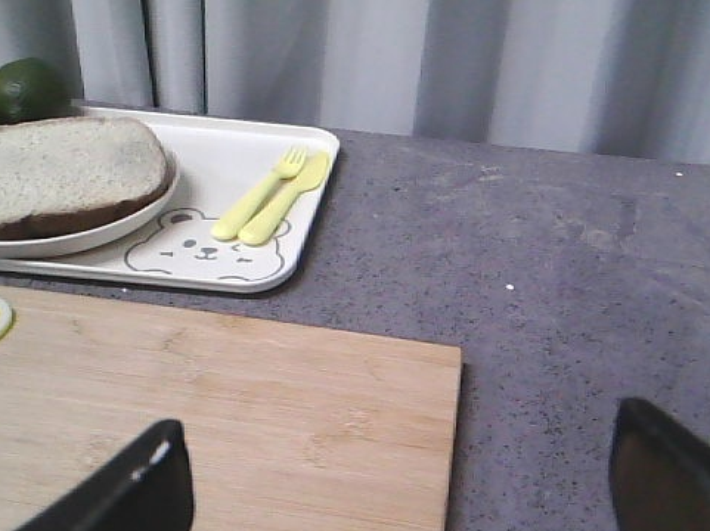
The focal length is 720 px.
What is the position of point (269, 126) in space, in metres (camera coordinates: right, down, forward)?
(-0.083, -0.136, 0.714)

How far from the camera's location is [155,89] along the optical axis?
782 mm

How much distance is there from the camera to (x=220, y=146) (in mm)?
693

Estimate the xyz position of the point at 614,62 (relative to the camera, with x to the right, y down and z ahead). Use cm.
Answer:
(24.7, -19.3, 68.2)

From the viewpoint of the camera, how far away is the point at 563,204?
2.069ft

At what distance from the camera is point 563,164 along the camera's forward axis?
698 mm

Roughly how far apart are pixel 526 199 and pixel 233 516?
40.0cm

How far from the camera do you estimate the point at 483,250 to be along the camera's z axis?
1.858 ft

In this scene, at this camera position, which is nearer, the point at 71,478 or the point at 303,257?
the point at 71,478

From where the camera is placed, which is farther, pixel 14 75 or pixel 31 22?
pixel 31 22

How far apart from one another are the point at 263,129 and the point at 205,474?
0.424m

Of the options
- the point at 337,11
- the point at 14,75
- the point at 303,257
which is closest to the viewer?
the point at 303,257

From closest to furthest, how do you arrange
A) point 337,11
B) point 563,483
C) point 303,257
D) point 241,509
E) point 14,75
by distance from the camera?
point 241,509
point 563,483
point 303,257
point 14,75
point 337,11

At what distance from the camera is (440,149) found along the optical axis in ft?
2.353

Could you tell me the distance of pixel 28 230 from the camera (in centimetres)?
51.6

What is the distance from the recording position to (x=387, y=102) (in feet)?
2.462

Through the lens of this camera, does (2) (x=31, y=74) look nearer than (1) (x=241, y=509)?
No

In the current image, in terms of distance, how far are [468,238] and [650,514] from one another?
1.599 feet

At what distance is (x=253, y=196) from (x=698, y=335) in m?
0.353

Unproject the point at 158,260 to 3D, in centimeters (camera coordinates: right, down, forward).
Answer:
(-14.2, -0.4, 53.6)

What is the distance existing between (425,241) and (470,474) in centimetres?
23.2

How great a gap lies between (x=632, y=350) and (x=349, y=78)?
42.2 cm

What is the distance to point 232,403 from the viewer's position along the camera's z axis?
1.316 ft
